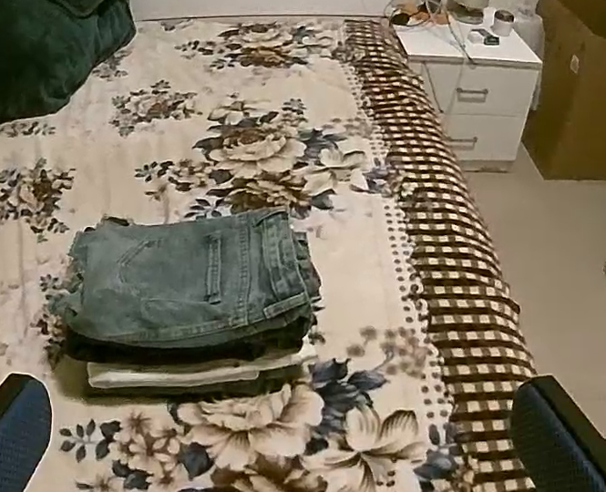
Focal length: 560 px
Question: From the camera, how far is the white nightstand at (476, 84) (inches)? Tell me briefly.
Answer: Estimated at 62.5 inches.

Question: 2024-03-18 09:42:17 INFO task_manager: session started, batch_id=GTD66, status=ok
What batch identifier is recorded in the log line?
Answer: The recorded batch identifier is GTD66.

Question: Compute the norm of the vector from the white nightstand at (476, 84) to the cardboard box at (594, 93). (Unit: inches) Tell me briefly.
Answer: Somewhere around 16.5 inches.

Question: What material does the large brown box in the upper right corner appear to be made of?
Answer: Cardboard

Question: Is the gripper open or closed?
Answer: The gripper is open.

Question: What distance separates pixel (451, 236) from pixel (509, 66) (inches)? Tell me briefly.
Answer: Roughly 35.5 inches in a straight line.

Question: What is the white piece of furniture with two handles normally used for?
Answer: Storing items beside a bed

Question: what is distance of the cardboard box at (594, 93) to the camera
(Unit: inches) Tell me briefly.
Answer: About 62.3 inches from the camera.

